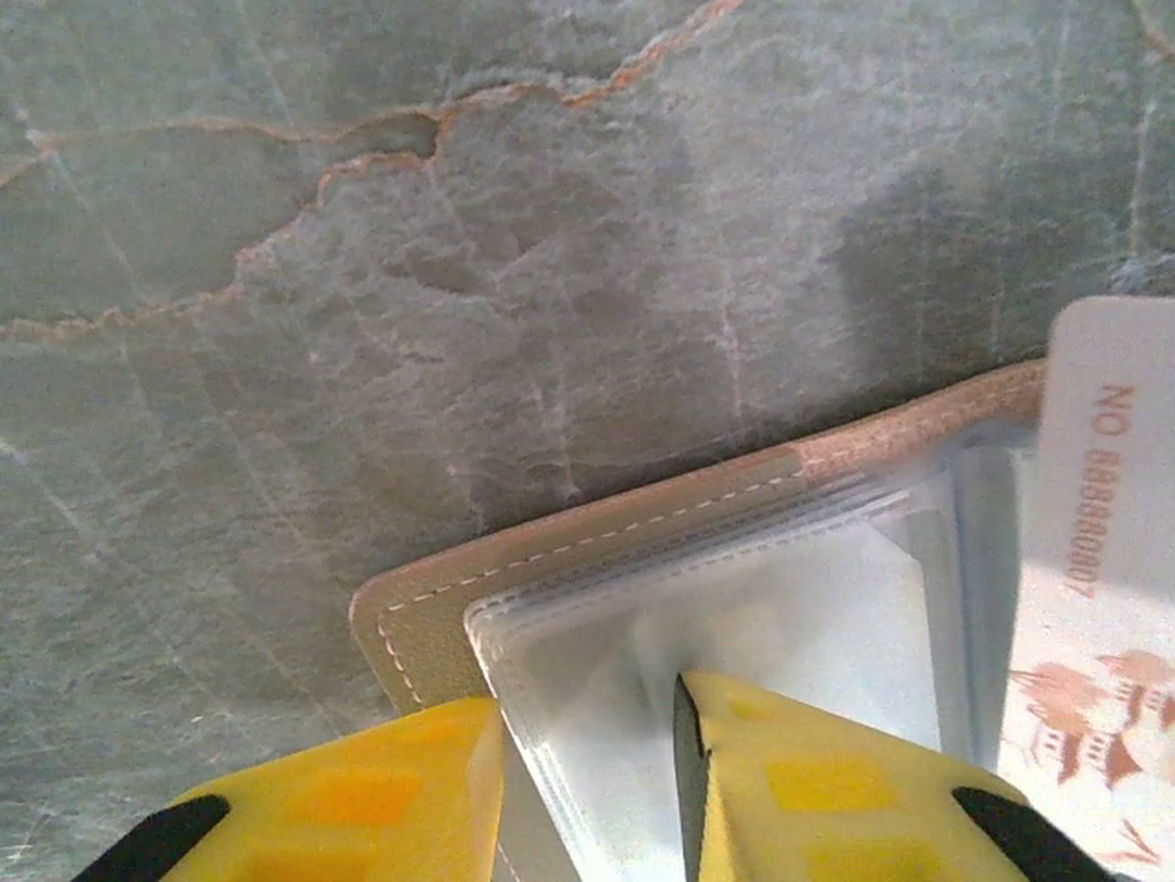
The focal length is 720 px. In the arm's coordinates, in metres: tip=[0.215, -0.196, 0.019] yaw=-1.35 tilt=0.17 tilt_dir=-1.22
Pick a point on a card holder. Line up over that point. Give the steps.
Card holder: at (834, 568)
Spot straight below the gripper: (587, 710)
Gap right in the picture ≈ 0.031 m
Gap up in the picture ≈ 0.019 m
Picture right, in the arm's axes = (cos(yaw), sin(yaw)) = (cos(-1.35), sin(-1.35)) = (0.219, -0.976)
Picture up, in the arm's axes = (-sin(yaw), cos(yaw)) = (0.976, 0.219)
Move = gap right * picture right + gap up * picture up = 0.031 * (0.219, -0.976) + 0.019 * (0.976, 0.219) = (0.025, -0.026) m
New position = tip + move = (0.215, -0.196) + (0.025, -0.026) = (0.240, -0.222) m
Length of the move = sqrt(0.025^2 + (-0.026)^2) = 0.036 m
Lined up before moving (within 0.02 m)? 0.036 >= 0.02, so no
